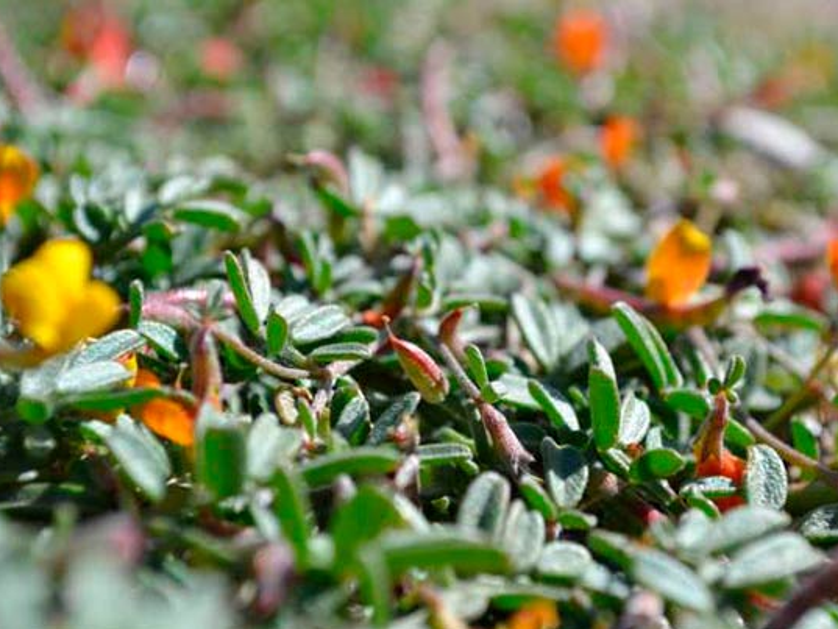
Input: Give me the range from the camera to the seed pod @ (420, 370). (in centimetres) Tell me briefly.
Output: It's about 20.2 cm away.
Input: Give me the range from the camera to the yellow flower @ (58, 297). (in centimetres) Tell me briefly.
Output: It's about 17.3 cm away.
Input: Give me the range from the camera to the thin branch @ (818, 470). (in centimetres) Tell me briefly.
Output: It's about 20.7 cm away.
Input: Give me the range from the camera to pixel (216, 469). (in centimetres) Tell me briefly.
Output: It's about 17.6 cm away.
Input: Give me the range from the camera to the green stem @ (264, 359). (in centimetres) Tell me briefly.
Output: It's about 20.2 cm away.
Input: Give me the range from the camera to pixel (568, 370). (in centimetres) Tell me briefly.
Output: It's about 22.5 cm away.
Input: Guess how far the yellow petal @ (33, 303) is from the lens. (in centimetres) Tell me briefly.
Output: Estimated at 17.2 cm.
